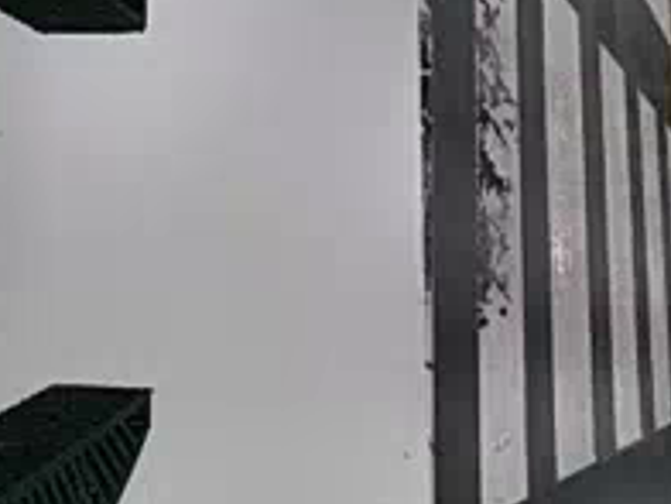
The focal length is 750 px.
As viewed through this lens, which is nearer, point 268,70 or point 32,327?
point 32,327

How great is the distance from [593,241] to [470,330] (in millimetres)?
1562

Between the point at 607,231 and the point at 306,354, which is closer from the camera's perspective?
the point at 306,354

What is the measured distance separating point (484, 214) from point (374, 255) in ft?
6.77

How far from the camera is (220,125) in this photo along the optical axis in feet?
1.47

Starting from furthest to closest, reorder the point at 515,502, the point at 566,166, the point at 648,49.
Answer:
the point at 648,49 > the point at 566,166 > the point at 515,502

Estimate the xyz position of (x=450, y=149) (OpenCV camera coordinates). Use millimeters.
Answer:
(378, -337, 2395)

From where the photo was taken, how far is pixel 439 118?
234.5 centimetres

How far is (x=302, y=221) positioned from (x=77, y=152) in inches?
6.81

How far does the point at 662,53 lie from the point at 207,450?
610.9 cm

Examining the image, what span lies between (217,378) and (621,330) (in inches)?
155.14

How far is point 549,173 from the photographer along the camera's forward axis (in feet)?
10.43

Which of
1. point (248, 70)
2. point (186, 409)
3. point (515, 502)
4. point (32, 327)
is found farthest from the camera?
point (515, 502)

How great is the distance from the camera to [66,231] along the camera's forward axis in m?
0.36

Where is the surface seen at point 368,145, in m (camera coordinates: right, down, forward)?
(0.026, -0.083, 0.575)

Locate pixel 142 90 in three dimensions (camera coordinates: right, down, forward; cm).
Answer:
(-10.1, -8.6, 40.2)

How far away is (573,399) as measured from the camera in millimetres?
3253

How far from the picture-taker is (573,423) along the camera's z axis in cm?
323.2

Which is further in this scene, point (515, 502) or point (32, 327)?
point (515, 502)

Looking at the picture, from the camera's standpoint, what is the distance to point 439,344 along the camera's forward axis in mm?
2261

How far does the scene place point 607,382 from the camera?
12.200ft

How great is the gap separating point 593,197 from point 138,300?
3658 millimetres

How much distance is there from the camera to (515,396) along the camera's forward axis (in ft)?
8.90
